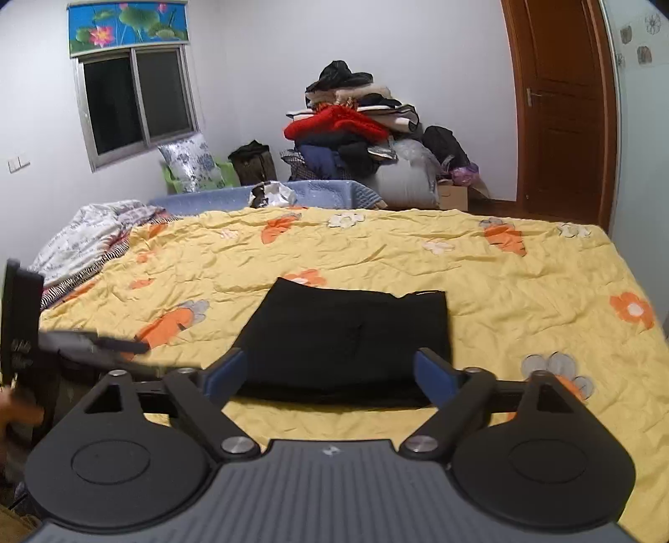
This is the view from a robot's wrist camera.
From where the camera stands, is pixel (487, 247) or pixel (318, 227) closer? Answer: Pixel (487, 247).
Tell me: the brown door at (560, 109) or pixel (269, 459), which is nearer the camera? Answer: Pixel (269, 459).
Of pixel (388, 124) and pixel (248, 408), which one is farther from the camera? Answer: Pixel (388, 124).
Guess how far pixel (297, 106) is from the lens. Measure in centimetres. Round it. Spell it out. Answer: Two hundred fifty-five centimetres.
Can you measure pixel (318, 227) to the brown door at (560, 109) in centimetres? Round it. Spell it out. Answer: Two hundred twenty-eight centimetres.
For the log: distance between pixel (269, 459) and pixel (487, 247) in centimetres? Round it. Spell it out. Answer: Sixty-one centimetres.
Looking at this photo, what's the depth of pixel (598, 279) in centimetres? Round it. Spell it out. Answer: Forty centimetres.
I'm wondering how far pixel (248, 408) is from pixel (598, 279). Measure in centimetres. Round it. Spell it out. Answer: Fifty-eight centimetres.
